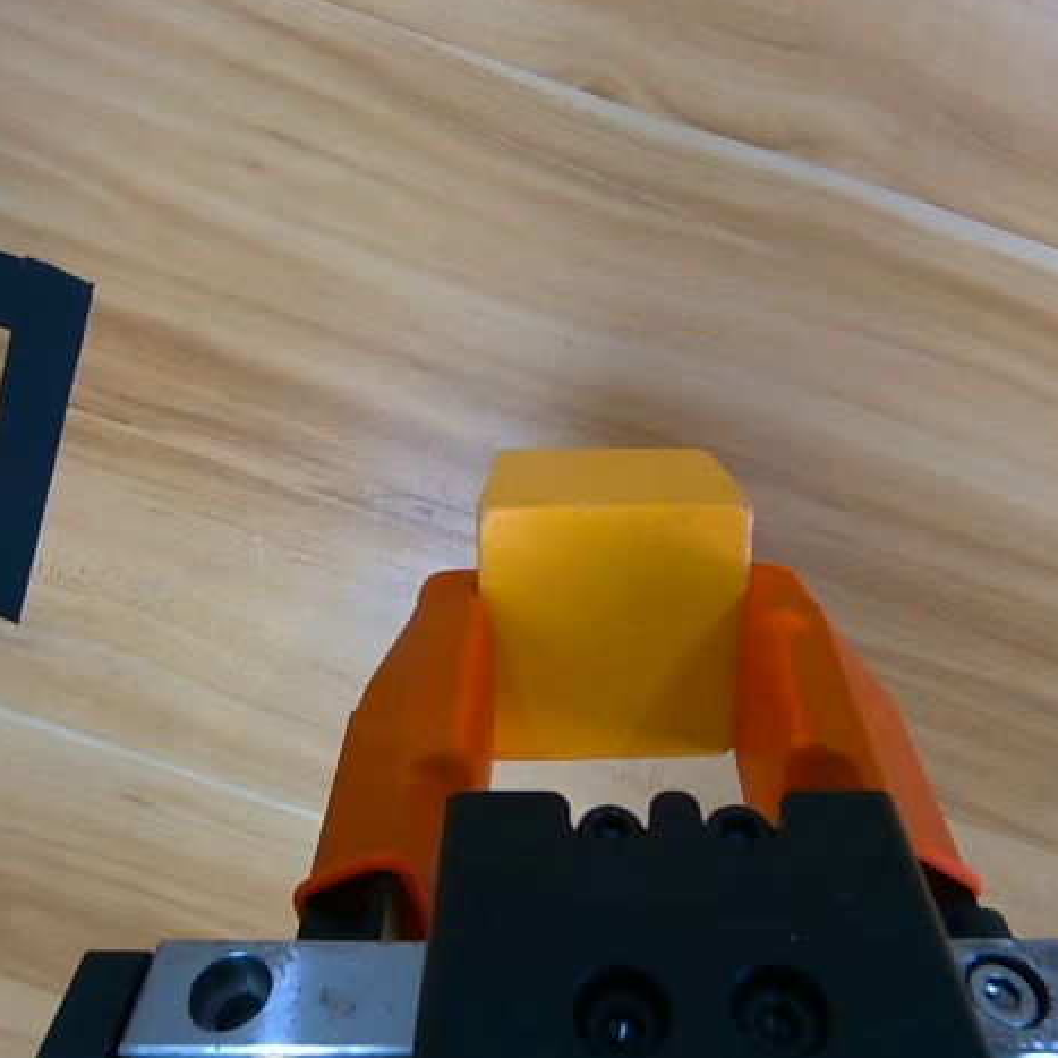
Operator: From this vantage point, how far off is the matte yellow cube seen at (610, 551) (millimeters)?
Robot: It's about 131 mm away.
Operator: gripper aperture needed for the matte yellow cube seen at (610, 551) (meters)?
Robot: I'd estimate 0.038 m.
